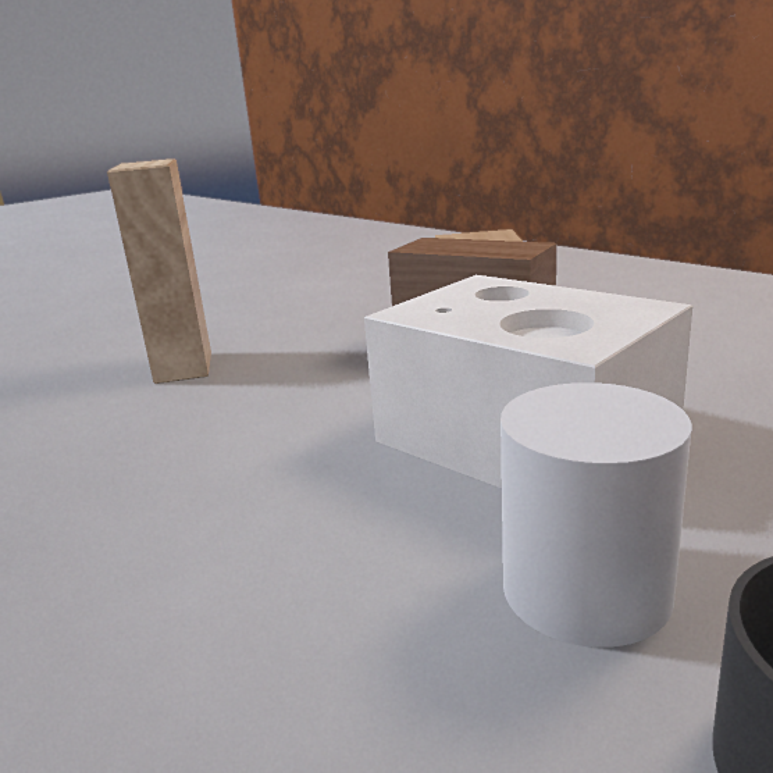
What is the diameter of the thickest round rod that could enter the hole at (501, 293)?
0.8 inches
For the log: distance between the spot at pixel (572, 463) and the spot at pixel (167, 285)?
9.0 inches
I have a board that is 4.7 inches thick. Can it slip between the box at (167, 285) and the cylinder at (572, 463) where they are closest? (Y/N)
Y
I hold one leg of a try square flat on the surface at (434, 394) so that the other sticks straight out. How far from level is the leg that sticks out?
0°
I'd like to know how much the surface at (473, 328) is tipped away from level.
0°
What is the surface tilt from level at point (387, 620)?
0°
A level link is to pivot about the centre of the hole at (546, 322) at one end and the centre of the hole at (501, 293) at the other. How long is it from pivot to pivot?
1.5 inches
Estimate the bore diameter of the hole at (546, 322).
1.1 inches
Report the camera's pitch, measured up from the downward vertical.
67°
